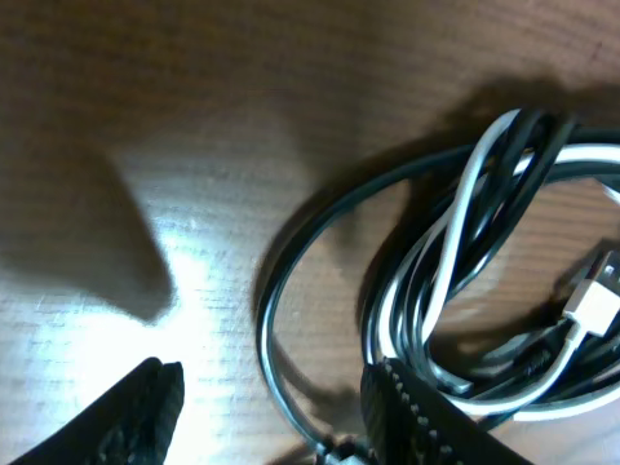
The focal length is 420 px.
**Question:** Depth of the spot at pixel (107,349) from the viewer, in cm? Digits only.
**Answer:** 10

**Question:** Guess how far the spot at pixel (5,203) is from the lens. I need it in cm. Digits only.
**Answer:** 8

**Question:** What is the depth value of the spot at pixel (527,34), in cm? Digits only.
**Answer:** 10

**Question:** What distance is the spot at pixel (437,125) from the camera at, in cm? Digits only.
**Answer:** 10

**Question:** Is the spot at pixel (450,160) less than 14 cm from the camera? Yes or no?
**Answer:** yes

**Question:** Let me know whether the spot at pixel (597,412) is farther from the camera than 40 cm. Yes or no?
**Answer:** no

